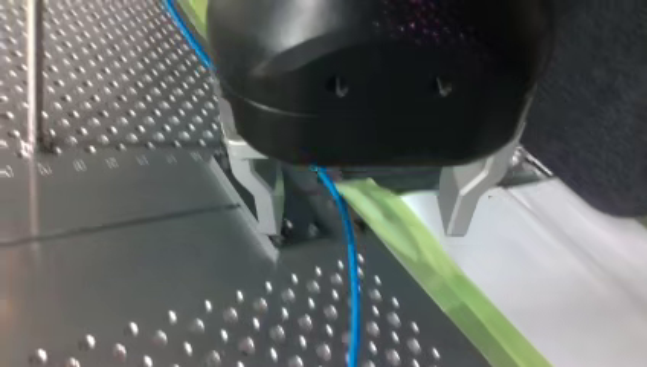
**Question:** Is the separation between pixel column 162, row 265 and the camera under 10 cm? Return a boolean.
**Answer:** False

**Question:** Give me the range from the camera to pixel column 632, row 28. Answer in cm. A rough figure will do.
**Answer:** 45 cm

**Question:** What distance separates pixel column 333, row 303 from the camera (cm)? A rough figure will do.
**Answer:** 29 cm

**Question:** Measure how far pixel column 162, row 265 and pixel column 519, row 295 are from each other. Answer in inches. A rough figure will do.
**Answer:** 11 in

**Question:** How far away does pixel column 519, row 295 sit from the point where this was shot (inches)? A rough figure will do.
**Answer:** 15 in

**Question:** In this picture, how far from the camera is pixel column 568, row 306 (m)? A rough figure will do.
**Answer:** 0.39 m

